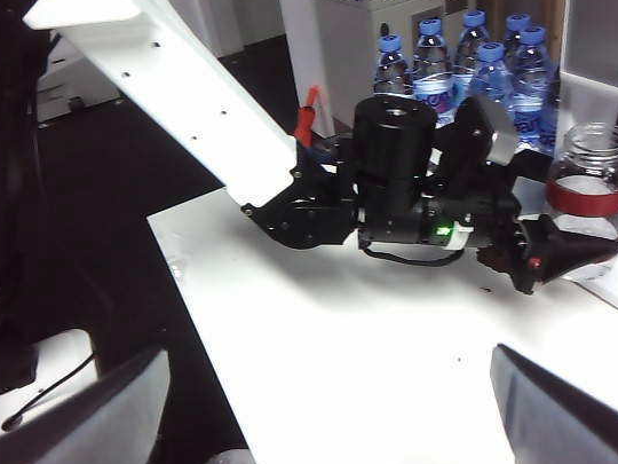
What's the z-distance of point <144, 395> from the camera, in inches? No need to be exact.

Around 4 in

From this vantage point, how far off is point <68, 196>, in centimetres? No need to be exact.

Around 256 cm

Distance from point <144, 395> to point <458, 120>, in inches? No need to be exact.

Around 14 in

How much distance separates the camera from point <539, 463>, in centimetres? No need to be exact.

Around 8 cm

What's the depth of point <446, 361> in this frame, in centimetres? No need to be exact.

Around 50 cm

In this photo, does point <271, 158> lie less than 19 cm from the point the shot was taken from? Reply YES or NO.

NO

